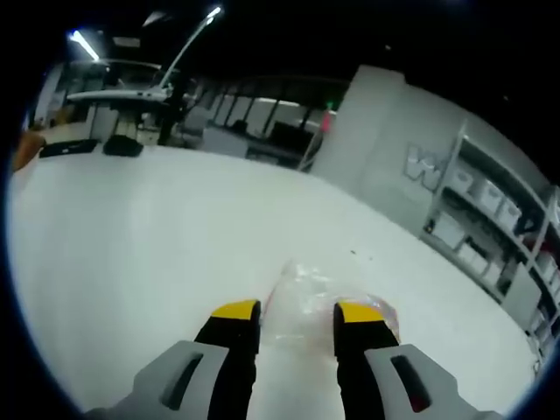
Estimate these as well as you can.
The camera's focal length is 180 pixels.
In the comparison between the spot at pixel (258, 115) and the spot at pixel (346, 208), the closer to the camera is the spot at pixel (346, 208).
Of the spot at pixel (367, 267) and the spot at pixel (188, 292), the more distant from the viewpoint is the spot at pixel (367, 267).
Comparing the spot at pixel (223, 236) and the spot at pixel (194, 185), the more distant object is the spot at pixel (194, 185).
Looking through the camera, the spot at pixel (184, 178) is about 11 inches away.
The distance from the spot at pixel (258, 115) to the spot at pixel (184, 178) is 162 inches.
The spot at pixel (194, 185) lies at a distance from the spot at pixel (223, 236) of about 5 inches.
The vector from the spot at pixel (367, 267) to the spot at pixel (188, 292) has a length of 9 inches.
